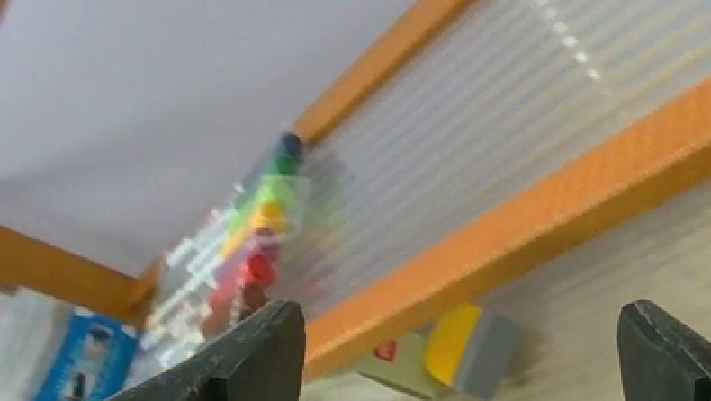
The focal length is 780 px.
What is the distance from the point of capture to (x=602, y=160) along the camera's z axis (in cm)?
16.6

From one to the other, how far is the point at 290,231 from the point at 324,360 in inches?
3.19

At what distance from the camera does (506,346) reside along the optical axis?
1.279ft

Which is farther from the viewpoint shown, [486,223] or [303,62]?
[303,62]

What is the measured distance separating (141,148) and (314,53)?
0.13 m

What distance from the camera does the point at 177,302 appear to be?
38.5cm

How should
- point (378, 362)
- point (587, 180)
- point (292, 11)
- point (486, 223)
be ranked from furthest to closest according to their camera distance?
1. point (292, 11)
2. point (378, 362)
3. point (486, 223)
4. point (587, 180)

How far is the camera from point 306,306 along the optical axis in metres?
0.29

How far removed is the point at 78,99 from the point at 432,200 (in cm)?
33.4

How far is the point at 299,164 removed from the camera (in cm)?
34.7

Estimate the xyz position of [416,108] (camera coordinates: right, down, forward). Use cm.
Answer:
(2.4, -3.4, 29.0)

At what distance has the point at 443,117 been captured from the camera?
0.27m

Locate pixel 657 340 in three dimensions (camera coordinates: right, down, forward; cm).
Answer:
(4.7, 2.2, 11.5)

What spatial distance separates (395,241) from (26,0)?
13.32 inches

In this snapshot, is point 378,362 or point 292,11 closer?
point 378,362

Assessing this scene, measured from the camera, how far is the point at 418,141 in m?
0.28

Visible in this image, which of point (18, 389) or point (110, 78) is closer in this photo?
point (18, 389)

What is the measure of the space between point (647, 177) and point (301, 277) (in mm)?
179

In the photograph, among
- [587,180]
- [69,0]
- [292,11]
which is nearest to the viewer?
[587,180]

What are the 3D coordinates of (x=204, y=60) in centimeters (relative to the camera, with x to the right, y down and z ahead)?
(-9.7, -9.2, 53.7)

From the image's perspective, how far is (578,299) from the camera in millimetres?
381

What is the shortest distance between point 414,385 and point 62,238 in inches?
10.25

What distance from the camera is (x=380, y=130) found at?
1.001ft
